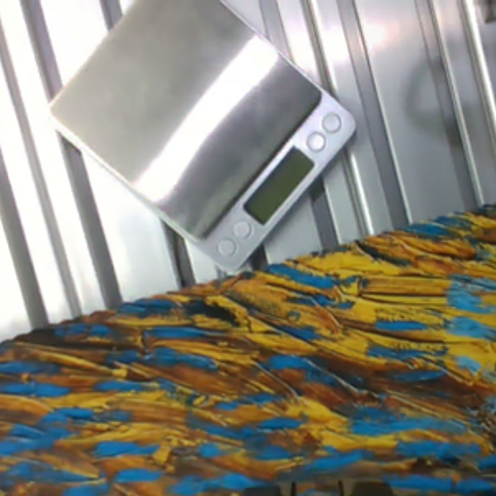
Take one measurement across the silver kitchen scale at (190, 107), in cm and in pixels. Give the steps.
True span ≈ 12.3 cm
Edges: (107, 38), (297, 199)
Span in pixels = sqrt((297 - 107)^2 + (199 - 38)^2) = 249 px
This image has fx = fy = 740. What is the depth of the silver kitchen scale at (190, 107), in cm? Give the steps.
Distance = focal length * true span / span in pixels = 740 * 12.3 / 249 = 36.6 cm
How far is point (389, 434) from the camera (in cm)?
39.9
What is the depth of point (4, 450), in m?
0.393
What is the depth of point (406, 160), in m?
0.395
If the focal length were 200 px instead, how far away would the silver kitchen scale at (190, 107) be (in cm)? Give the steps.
Distance = focal length * true span / span in pixels = 200 * 12.3 / 249 = 9.9 cm
